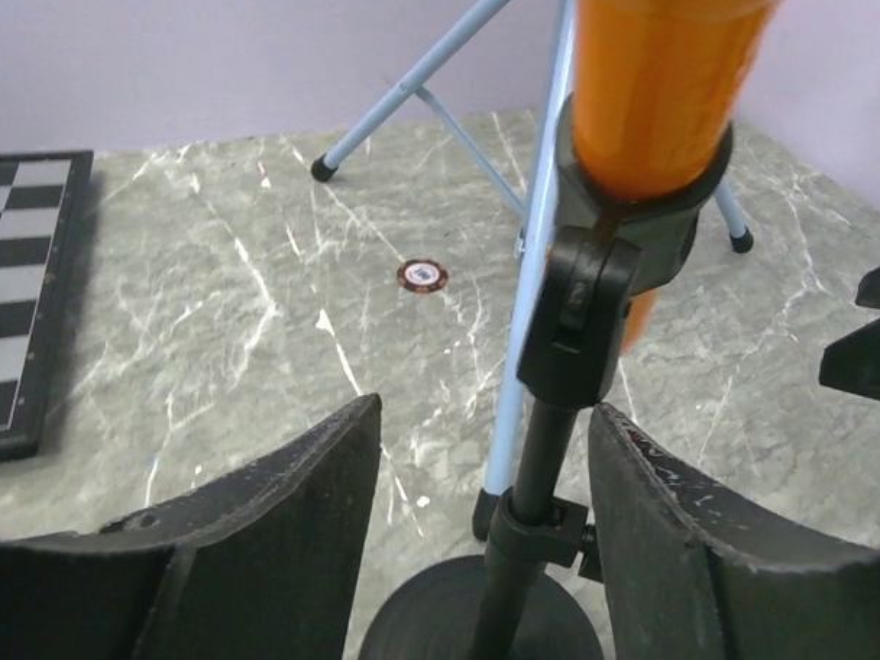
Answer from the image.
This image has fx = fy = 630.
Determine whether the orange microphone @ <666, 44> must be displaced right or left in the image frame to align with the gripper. left
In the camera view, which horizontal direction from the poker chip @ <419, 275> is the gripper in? right
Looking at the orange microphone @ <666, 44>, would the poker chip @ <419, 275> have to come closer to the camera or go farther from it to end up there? closer
